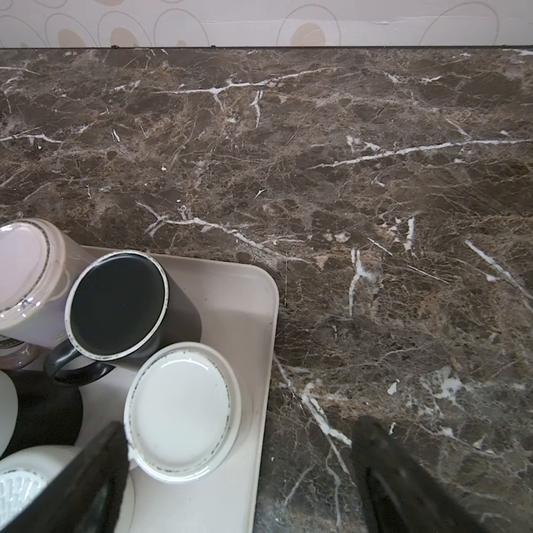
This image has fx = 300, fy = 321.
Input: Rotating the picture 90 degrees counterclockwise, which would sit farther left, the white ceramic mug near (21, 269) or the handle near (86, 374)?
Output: The white ceramic mug.
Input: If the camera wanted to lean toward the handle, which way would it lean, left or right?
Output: Left.
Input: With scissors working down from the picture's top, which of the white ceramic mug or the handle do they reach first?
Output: The white ceramic mug.
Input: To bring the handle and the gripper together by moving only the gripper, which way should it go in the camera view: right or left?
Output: Left.
